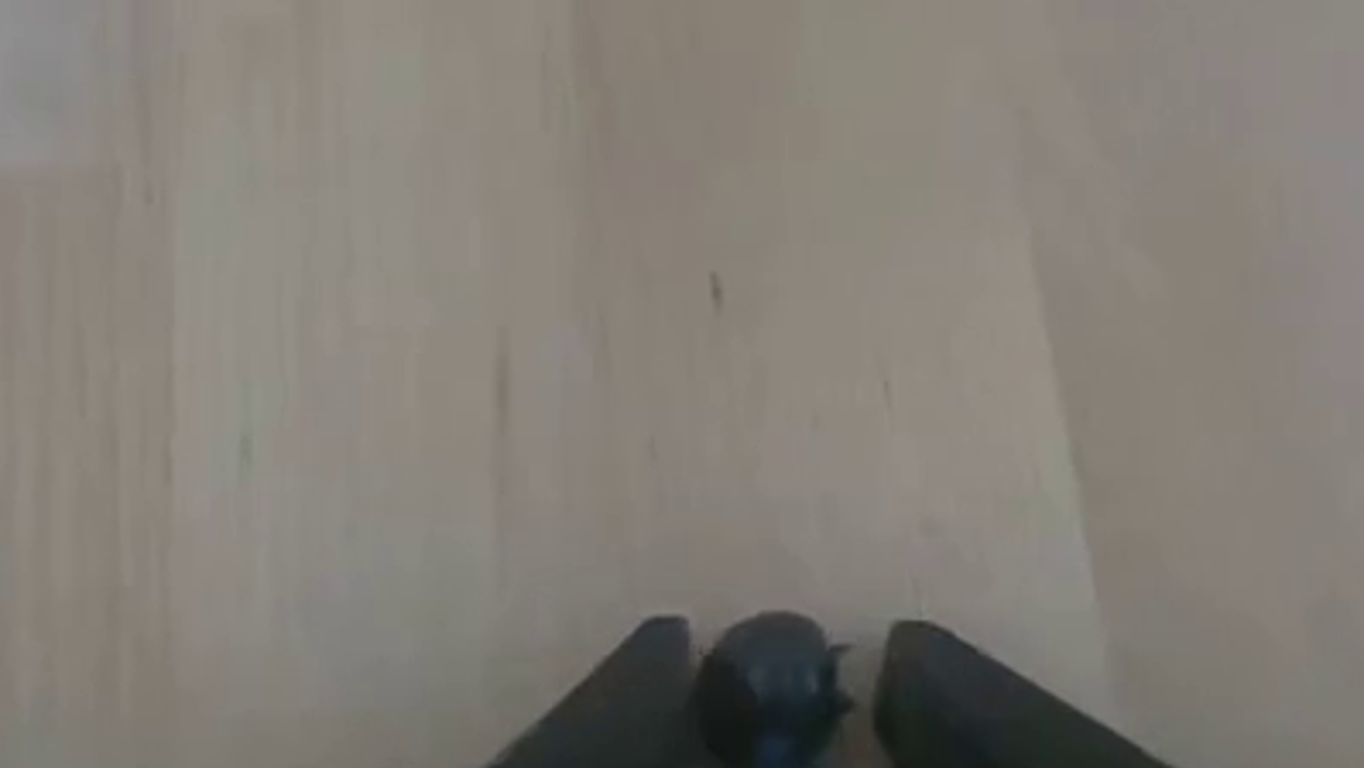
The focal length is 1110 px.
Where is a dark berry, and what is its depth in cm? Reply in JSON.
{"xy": [776, 701], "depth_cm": 10.1}
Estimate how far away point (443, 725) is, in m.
0.109
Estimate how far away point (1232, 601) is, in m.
0.109
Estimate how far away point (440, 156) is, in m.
0.122
